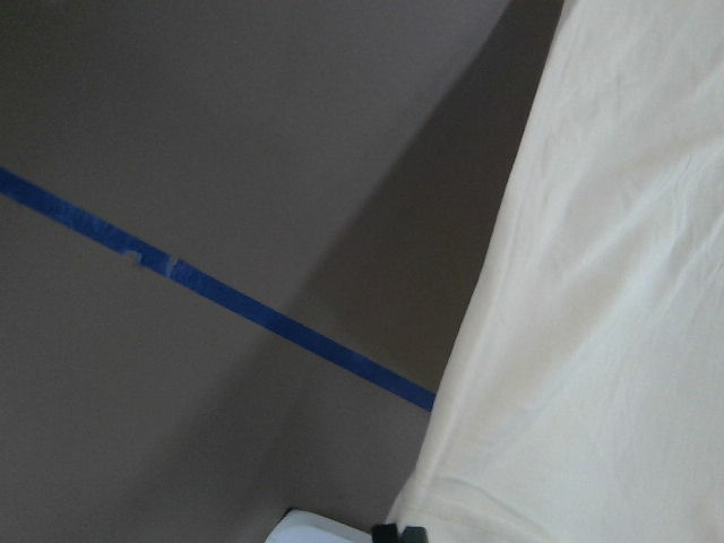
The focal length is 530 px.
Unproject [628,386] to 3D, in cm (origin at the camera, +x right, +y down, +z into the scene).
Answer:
(14.3, 6.0, 28.2)

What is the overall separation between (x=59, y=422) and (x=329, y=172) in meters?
0.167

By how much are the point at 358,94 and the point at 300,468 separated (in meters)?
0.184

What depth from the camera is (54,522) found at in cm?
24.3

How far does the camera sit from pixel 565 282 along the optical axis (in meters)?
0.260

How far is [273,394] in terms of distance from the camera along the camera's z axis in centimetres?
25.6

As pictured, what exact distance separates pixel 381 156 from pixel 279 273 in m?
0.074

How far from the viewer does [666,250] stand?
27.5 centimetres

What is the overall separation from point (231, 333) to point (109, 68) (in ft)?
0.415

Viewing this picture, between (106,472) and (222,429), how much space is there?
0.182 feet

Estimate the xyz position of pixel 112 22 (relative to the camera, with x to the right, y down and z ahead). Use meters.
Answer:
(-0.105, -0.106, 0.220)

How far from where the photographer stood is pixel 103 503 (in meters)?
0.246

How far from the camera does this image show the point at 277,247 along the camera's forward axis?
0.248 m

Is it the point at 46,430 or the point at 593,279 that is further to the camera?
the point at 593,279

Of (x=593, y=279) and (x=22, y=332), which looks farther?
(x=593, y=279)

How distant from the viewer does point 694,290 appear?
0.283 metres

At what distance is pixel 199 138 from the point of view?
0.767 feet

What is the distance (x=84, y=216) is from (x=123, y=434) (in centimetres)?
10.1

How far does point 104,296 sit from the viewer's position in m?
0.235

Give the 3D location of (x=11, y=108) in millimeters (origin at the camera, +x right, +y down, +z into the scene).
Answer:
(-145, -69, 216)
